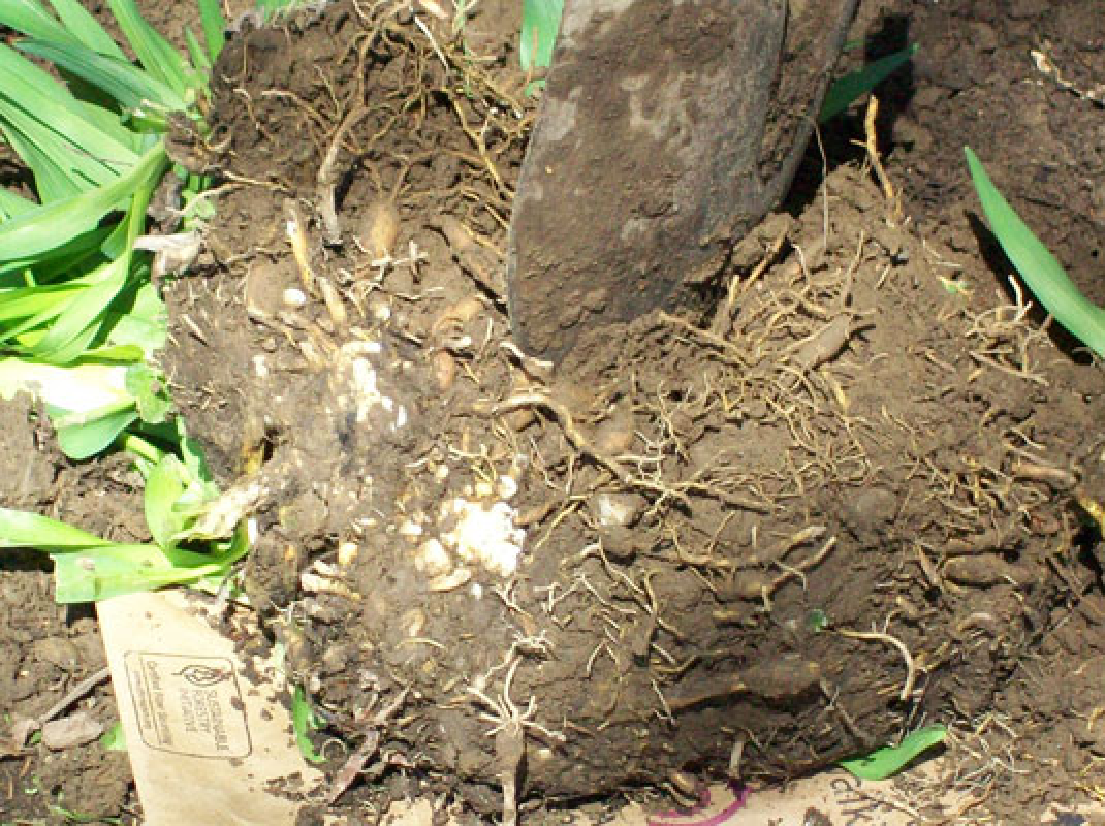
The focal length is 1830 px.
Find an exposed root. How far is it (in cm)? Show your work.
Location: (899, 647)
Opposite edges: (837, 628), (916, 682)
Span in pixels = √((916 − 837)² + (682 − 628)²) = 96 px
Real span ≈ 4.8 cm
Distance from the camera = focal length × real span ÷ span in pixels = 1830 × 4.8 ÷ 96 = 91.5 cm
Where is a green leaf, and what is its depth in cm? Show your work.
Location: (122, 573)
Opposite edges: (54, 577), (224, 564)
Span in pixels = √((224 − 54)² + (577 − 564)²) = 170 px
Real span ≈ 9.8 cm
Distance from the camera = focal length × real span ÷ span in pixels = 1830 × 9.8 ÷ 170 = 105.5 cm
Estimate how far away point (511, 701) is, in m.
0.946
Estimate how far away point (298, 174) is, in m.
0.999
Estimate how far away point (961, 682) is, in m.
0.976
